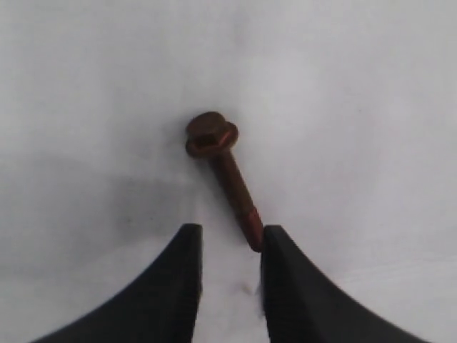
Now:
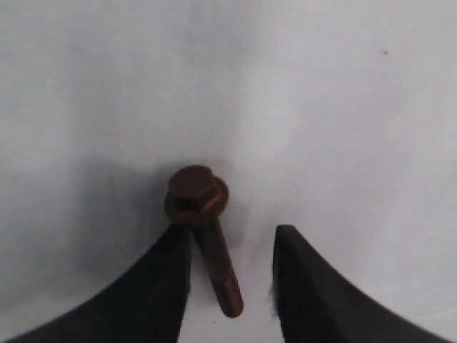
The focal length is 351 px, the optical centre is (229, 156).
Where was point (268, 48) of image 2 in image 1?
out of view
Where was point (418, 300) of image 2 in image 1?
[443, 237]
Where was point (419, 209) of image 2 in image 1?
[435, 140]
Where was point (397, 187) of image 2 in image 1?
[412, 117]
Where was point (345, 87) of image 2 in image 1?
[355, 18]
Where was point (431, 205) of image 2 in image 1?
[447, 136]
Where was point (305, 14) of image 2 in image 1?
out of view
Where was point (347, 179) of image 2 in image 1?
[364, 110]
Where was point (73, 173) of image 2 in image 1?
[126, 104]
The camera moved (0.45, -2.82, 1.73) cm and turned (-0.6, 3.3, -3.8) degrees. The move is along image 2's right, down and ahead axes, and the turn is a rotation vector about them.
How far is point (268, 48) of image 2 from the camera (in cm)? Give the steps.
Match in image 1: out of view, so can't triangulate
Depth ≈ 10.8 cm
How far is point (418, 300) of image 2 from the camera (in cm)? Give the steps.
Match in image 1: (443, 237)
Lens distortion: small
Corrected for the turn = (443, 237) rotated by (0.6, -3.3, 3.8) degrees = (410, 243)
Shift in y = 243 - 300 = -57 px
Pixels from centre = 243 - 156 = 87 px
Depth = (focal length × move down - pixels from centre × move ahead) / shift = (351 × (-2.82) - 87 × 1.73) / (-57) = (-989.82 - 150.51) / (-57) = -1140.33 / (-57) = 20.0 cm
